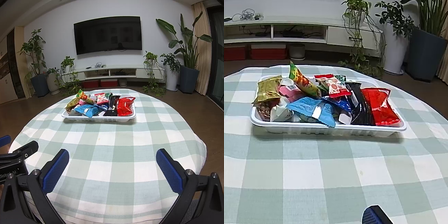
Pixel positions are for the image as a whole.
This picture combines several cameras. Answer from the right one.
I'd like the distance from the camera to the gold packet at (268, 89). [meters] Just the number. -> 0.385
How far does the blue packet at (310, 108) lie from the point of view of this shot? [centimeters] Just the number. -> 35.6
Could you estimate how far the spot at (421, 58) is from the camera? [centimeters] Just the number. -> 203.7
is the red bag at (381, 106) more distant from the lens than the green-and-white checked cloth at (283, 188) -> Yes
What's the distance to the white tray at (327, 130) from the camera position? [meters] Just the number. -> 0.361
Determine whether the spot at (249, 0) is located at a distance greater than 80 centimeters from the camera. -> Yes
